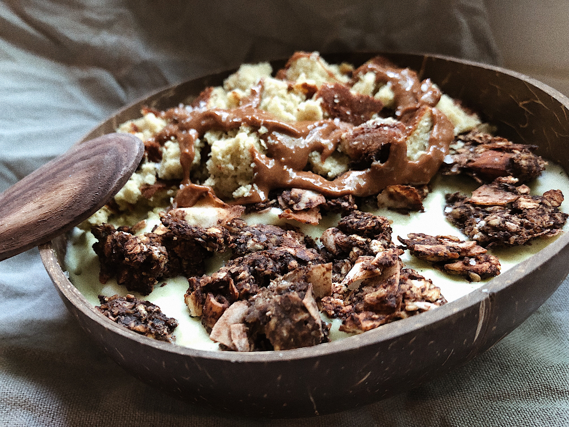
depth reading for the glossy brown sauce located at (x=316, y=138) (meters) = 0.191
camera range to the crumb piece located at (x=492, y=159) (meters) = 0.187
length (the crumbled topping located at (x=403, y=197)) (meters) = 0.014
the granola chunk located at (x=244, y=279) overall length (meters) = 0.034
